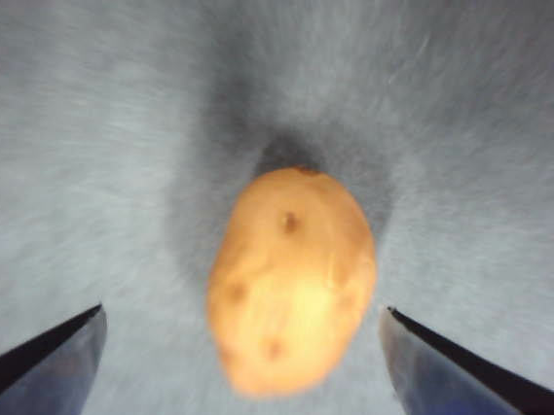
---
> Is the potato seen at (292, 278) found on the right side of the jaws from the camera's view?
yes
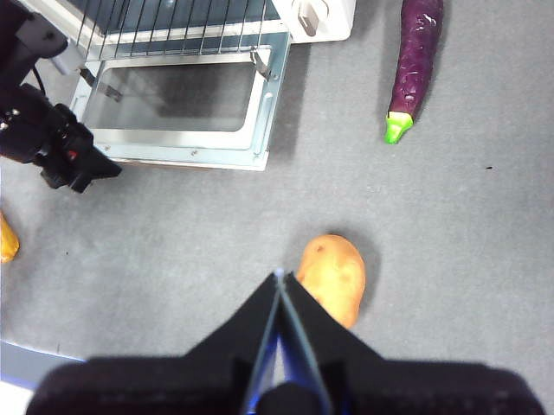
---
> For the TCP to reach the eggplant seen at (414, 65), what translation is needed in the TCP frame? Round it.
13cm right; 6cm up; 30cm forward
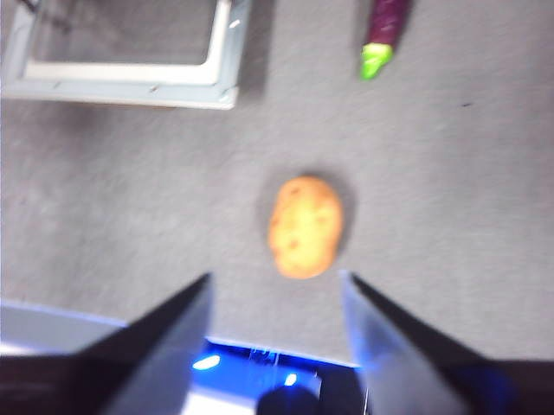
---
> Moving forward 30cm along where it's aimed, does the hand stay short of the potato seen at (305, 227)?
no
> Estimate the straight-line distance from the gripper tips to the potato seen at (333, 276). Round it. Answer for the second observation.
around 22cm
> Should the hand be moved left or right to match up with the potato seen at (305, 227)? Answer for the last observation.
right
